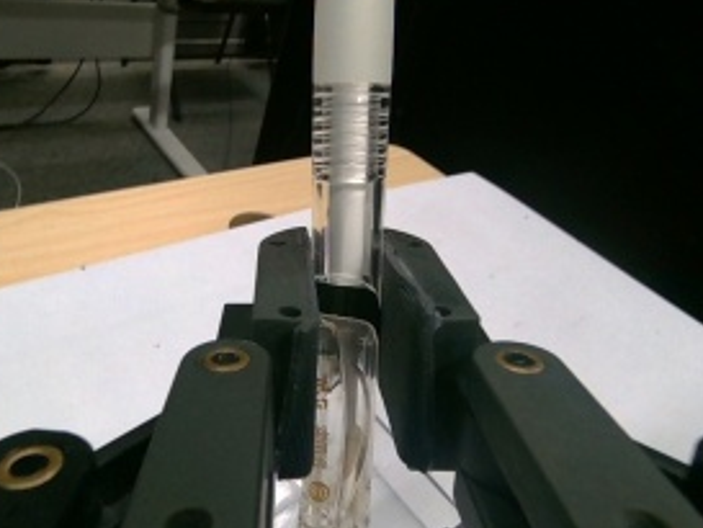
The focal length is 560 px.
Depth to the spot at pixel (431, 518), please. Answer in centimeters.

About 25.8 centimeters.

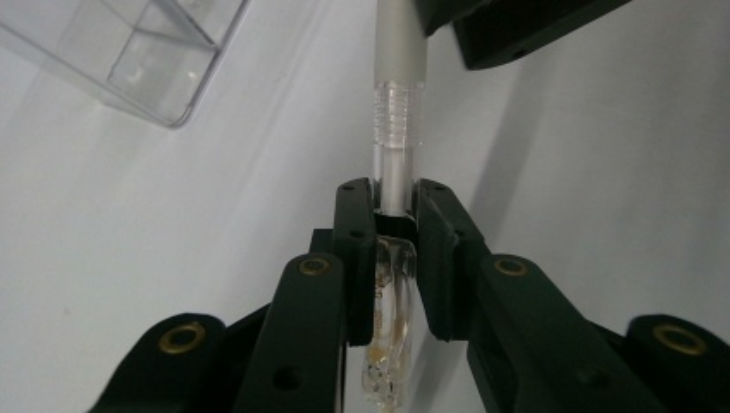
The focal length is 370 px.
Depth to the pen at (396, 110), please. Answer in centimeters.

About 9.8 centimeters.

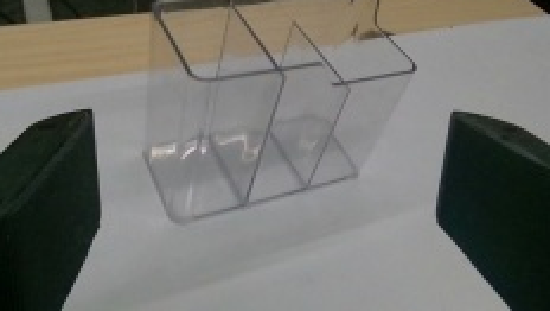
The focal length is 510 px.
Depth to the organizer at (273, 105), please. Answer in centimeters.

About 23.6 centimeters.

